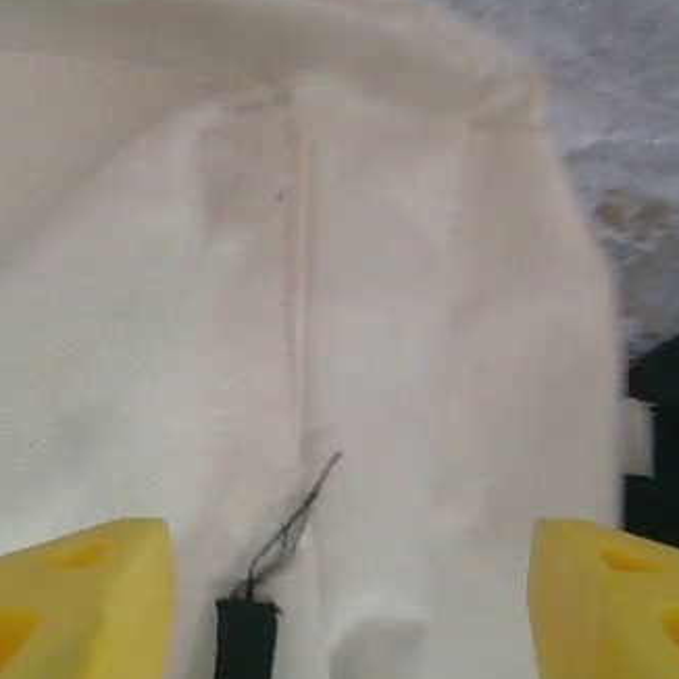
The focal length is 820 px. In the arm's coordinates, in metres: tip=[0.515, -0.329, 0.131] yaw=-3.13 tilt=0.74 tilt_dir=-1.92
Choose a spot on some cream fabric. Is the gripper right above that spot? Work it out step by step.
Cream fabric: pixel (86, 205)
Where the gripper would land: (238, 518)
Error right in the image ≈ -0.033 m
Error up in the image ≈ 0.062 m
Image right, in the arm's axes = (cos(yaw), sin(yaw)) = (cos(-3.13), sin(-3.13)) = (-1.000, -0.012)
Image up, in the arm's axes = (-sin(yaw), cos(yaw)) = (0.012, -1.000)
Move = error right × image right + error up × image up = -0.033 × (-1.000, -0.012) + 0.062 × (0.012, -1.000) = (0.034, -0.062) m
New position = tip + move = (0.515, -0.329) + (0.034, -0.062) = (0.549, -0.391) m
Distance to move = √(0.034² + (-0.062)²) = 0.071 m
Lined up (within 0.02 m)? 0.071 ≥ 0.02, so no
